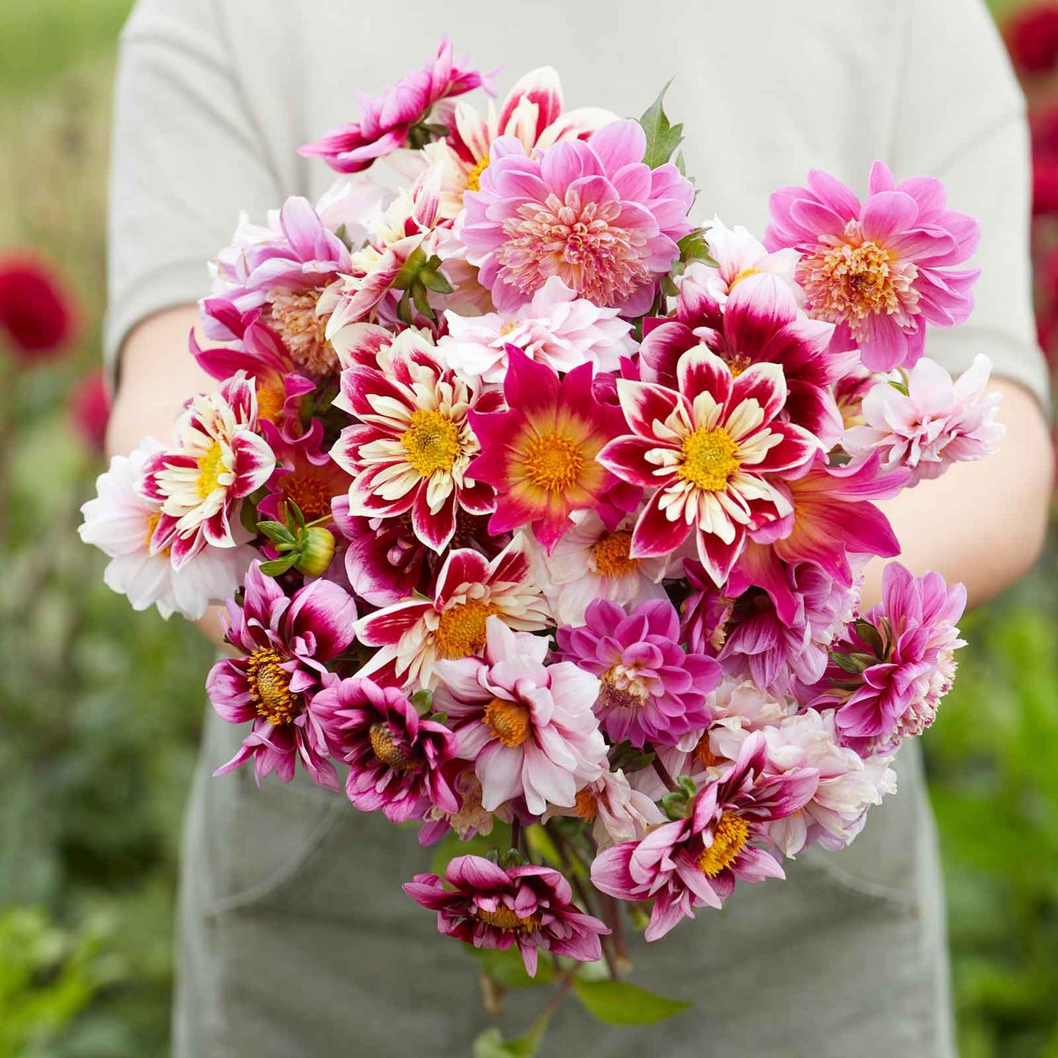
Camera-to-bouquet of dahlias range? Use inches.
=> 24.8 inches
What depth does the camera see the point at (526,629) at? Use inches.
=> 25.9 inches
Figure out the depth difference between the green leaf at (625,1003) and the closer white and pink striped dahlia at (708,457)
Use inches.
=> 10.3 inches
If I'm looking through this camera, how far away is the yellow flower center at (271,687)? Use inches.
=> 26.0 inches
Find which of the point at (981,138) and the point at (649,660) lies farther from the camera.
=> the point at (981,138)
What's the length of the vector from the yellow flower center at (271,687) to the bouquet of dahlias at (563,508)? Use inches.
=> 5.1 inches
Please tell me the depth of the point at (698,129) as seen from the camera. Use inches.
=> 42.0 inches
